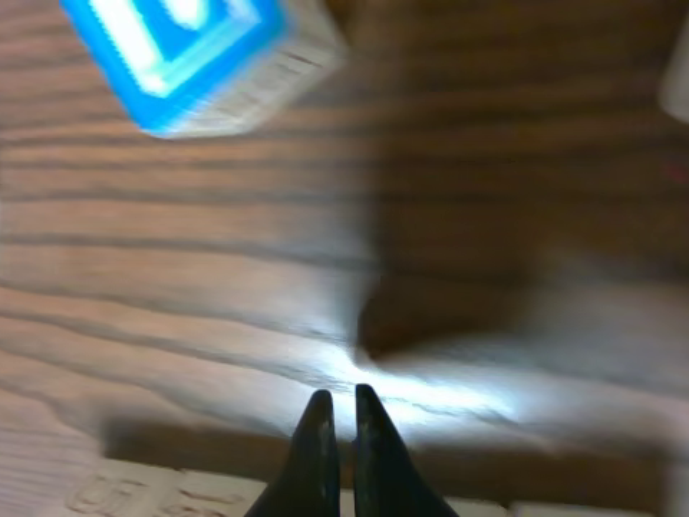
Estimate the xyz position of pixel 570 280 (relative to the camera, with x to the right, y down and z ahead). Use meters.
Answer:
(0.044, 0.004, 0.092)

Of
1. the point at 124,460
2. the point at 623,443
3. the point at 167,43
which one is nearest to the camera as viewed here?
the point at 167,43

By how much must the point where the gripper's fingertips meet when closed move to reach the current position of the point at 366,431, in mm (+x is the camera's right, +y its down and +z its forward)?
(7, -7, -21)

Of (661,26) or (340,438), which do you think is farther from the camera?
(340,438)

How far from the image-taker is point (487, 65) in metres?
0.086

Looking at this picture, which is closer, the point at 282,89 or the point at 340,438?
the point at 282,89

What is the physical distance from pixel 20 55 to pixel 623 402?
0.525 ft

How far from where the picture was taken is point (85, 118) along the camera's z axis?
0.112 meters

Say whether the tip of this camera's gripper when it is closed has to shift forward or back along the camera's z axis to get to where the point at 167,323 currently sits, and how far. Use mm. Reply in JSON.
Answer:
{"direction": "forward", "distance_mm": 27}

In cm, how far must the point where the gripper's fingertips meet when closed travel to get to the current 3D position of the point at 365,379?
1.8

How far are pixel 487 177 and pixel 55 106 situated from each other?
4.15 inches

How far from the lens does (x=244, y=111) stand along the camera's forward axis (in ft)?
0.289

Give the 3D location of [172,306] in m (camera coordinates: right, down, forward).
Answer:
(-0.045, 0.013, 0.120)

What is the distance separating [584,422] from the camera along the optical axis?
0.323ft

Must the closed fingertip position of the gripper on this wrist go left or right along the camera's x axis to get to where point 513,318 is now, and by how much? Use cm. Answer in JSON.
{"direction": "right", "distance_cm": 3.8}

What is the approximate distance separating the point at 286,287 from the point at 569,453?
72 millimetres

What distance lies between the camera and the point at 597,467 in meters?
0.100

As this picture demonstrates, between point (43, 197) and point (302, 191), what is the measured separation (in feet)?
0.246

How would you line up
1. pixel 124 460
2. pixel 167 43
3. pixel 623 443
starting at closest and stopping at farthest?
pixel 167 43, pixel 623 443, pixel 124 460

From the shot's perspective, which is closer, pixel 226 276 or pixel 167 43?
pixel 167 43

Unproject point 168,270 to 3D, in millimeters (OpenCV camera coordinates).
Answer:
(-45, 3, 117)

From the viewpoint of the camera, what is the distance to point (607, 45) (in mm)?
80

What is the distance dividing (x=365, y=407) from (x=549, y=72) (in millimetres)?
68

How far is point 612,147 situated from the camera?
84mm

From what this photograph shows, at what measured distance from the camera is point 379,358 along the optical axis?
10.8 cm

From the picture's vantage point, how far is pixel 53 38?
0.109 meters

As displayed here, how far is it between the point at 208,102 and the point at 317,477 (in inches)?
2.29
